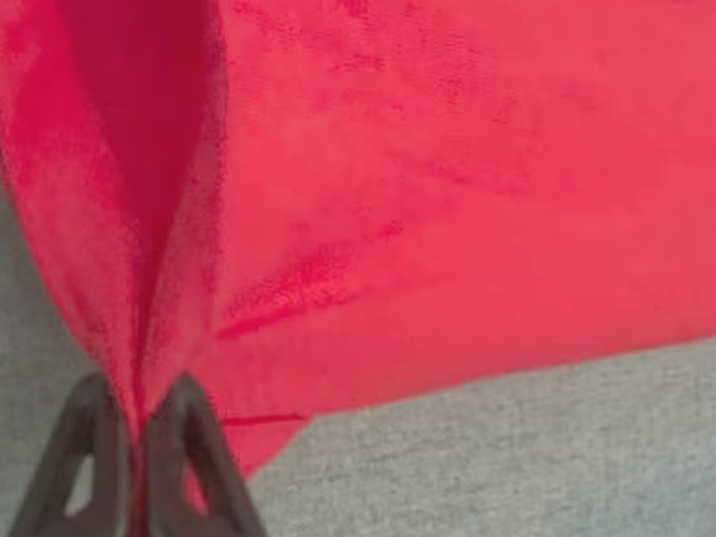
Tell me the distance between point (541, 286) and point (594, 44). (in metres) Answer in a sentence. The segment joining point (541, 286) and point (594, 44) has a length of 0.045 metres.
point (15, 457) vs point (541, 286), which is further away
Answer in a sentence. In terms of distance to the camera, between point (15, 457) and point (541, 286) the larger belongs to point (541, 286).
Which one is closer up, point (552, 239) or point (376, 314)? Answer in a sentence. When point (552, 239) and point (376, 314) are compared by distance to the camera, the closer is point (376, 314).
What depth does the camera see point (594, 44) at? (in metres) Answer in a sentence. From where the picture was taken, point (594, 44) is about 0.181 metres away.
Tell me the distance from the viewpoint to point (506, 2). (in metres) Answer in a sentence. Looking through the camera, point (506, 2) is about 0.166 metres away.
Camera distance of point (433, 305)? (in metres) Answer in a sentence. Point (433, 305) has a depth from the camera of 0.158 metres.
